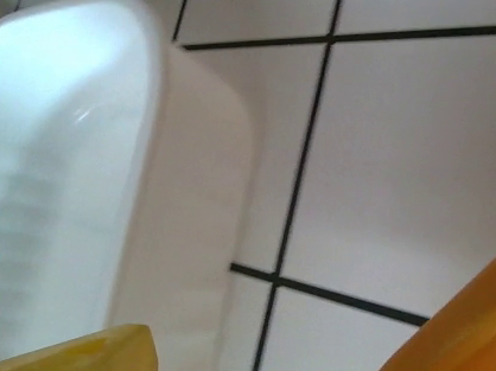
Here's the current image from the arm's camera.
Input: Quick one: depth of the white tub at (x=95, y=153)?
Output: 0.25 metres from the camera.
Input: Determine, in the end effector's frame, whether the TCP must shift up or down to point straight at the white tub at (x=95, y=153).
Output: Move down.
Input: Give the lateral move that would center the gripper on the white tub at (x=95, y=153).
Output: About 0.12 metres left, I think.
